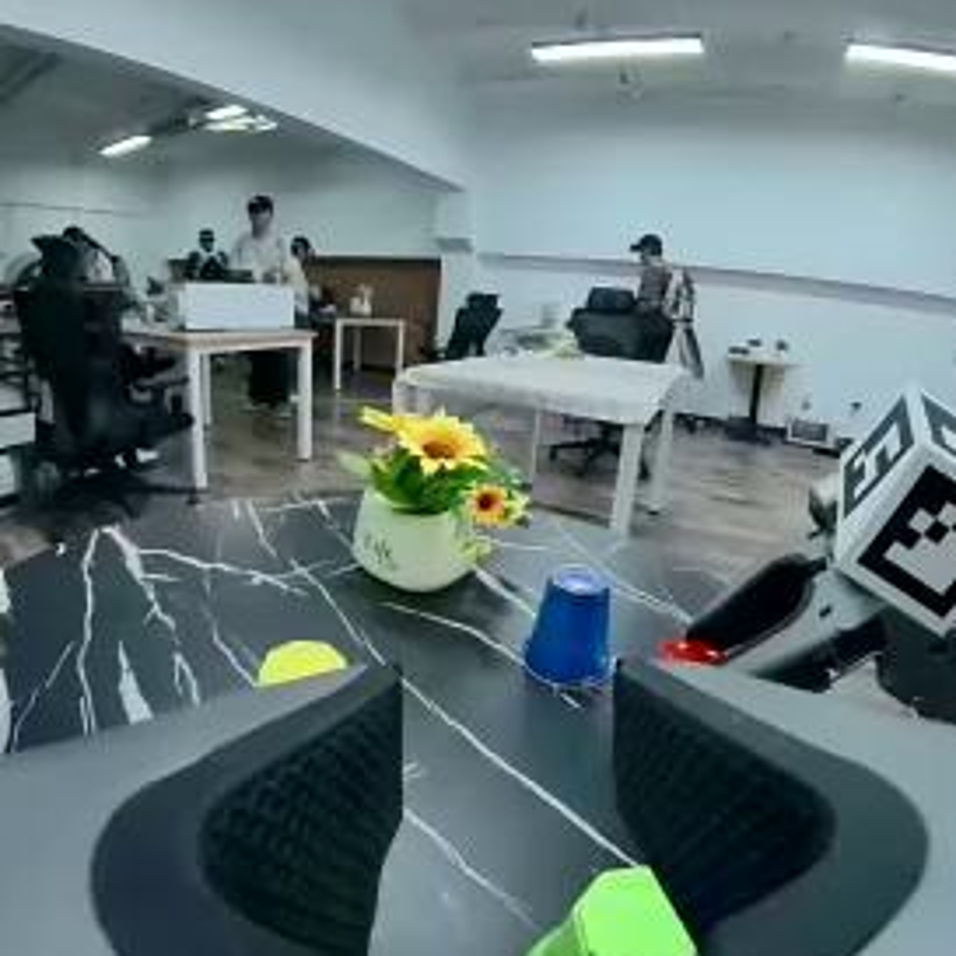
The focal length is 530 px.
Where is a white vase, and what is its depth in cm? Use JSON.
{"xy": [407, 551], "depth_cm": 49.2}
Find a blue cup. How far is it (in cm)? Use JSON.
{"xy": [569, 649], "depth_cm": 38.6}
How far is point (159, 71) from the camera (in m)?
2.308
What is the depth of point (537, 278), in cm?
524.0
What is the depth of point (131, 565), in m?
0.465
